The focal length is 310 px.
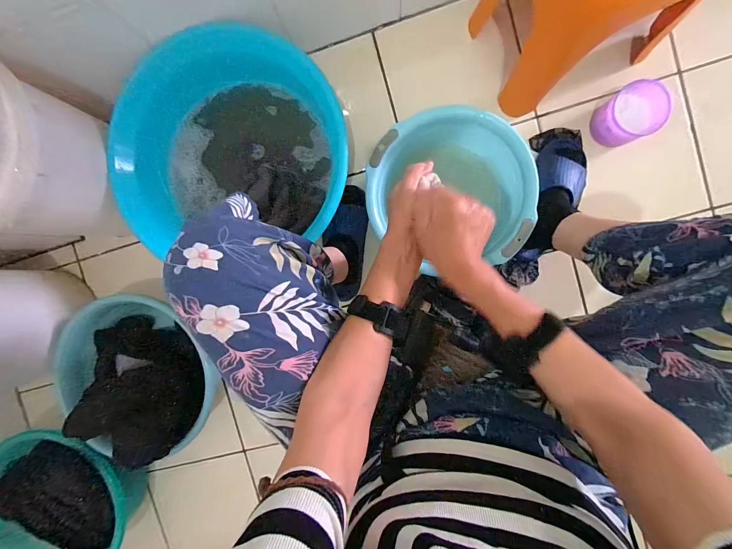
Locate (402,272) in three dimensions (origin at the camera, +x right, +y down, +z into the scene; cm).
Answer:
(4.4, -0.2, 37.3)

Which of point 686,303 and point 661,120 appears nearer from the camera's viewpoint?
point 686,303

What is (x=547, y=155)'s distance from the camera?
27.45 inches

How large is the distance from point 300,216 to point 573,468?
0.60m

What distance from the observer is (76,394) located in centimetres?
77.1

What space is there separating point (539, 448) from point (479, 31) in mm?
806

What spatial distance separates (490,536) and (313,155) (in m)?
0.68

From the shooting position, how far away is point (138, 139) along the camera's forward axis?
674 mm

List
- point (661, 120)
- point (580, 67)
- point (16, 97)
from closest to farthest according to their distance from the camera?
point (16, 97), point (661, 120), point (580, 67)

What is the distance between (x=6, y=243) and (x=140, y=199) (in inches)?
11.43

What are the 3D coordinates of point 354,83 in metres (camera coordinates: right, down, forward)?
(-0.028, -0.448, 0.726)

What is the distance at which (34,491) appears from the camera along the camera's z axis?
0.79 metres

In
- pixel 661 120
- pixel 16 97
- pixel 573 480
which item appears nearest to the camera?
pixel 573 480

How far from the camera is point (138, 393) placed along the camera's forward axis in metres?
0.78

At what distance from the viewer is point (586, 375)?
0.895 ft

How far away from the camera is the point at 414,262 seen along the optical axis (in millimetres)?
384

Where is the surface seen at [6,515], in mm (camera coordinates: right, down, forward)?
(-950, 637, 814)

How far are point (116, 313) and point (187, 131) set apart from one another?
501 millimetres

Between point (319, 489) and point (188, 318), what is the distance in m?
0.18

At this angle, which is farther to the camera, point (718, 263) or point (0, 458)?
point (0, 458)

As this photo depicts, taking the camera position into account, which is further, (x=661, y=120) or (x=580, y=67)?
(x=580, y=67)

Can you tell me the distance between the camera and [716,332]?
0.992 feet

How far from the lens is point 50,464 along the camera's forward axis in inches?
32.54
